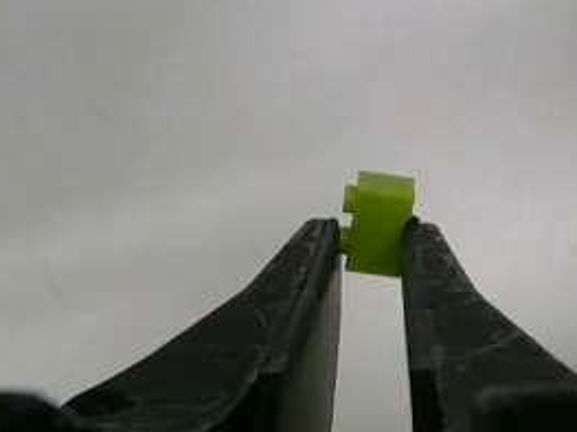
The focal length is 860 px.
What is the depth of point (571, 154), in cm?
26.6
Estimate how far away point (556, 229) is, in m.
0.269
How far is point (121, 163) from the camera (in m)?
0.250
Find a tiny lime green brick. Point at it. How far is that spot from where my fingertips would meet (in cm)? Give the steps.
Where the fingertips would meet: pixel (367, 239), depth ≈ 14.9 cm
Tiny lime green brick: pixel (378, 205), depth ≈ 14.5 cm
Forward = object depth - fingertip depth = 14.5 - 14.9 = -0.4 cm
Right of the fingertips ≈ 0.2 cm
Down from the fingertips ≈ -0.6 cm
Distance = √(forward² + right² + down²) = √((-0.4)² + 0.2² + (-0.6)²) = 0.7 cm
